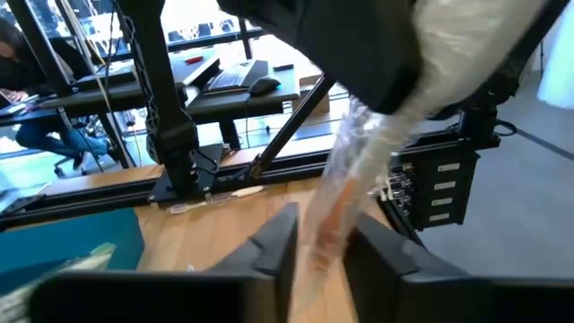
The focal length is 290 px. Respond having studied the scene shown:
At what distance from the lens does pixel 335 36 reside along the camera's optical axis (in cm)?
6.4

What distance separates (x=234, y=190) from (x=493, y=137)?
530mm

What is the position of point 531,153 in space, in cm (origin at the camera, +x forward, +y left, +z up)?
(195.8, -164.9, 7.2)

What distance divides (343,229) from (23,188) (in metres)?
3.37

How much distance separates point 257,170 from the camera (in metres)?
0.57

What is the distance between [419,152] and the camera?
57.4cm

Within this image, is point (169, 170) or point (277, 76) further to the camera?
point (277, 76)

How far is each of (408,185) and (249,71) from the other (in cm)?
71.9

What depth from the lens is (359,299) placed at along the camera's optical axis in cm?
8.1

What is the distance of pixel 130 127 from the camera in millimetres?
2210

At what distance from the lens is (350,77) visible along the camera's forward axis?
0.06 metres

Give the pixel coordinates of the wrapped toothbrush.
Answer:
[323,235]

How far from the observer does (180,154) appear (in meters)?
0.54

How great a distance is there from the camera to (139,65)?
0.43 meters

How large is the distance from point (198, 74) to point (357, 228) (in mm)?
996

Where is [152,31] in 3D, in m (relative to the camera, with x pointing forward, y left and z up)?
(0.415, 0.199, 0.191)

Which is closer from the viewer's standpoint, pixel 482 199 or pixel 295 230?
pixel 295 230
